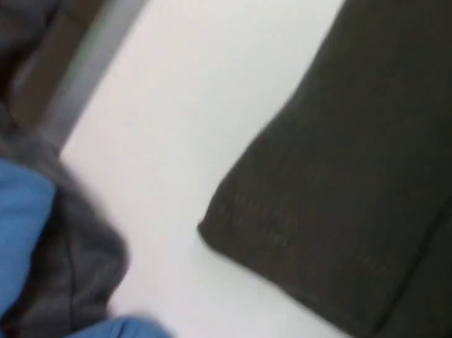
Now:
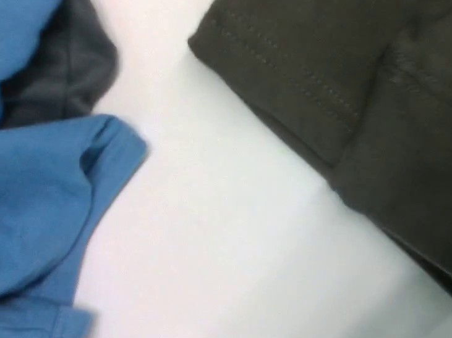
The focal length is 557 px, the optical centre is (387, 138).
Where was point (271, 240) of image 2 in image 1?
out of view
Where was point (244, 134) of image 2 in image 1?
[272, 318]
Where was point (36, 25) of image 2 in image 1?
[26, 249]
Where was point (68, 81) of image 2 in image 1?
[73, 292]
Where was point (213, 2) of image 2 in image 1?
[219, 185]
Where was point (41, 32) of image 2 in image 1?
[32, 253]
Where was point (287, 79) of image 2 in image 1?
[313, 257]
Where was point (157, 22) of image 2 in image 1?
[163, 207]
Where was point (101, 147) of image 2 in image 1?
out of view
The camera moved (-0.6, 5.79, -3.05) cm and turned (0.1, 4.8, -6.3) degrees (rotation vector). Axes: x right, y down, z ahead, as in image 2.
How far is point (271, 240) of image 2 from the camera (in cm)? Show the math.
Same point in image 1: out of view, so can't triangulate
Depth by eye ≈ 22.7 cm
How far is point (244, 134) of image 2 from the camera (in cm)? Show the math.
Same point in image 1: (272, 318)
Lens distortion: small
Without the rotation = (272, 318) rotated by (-0.1, -4.8, 6.3) degrees = (203, 307)
Shift in y = 307 - 134 = 173 px
Pixels from centre = 307 - 138 = 169 px
Depth = (focal length · move down - pixels from centre · move ahead) / shift = (557 · 5.79 - 169 · (-3.05)) / 173 = (3225.03 - (-515.45)) / 173 = 3740.48 / 173 = 21.6 cm
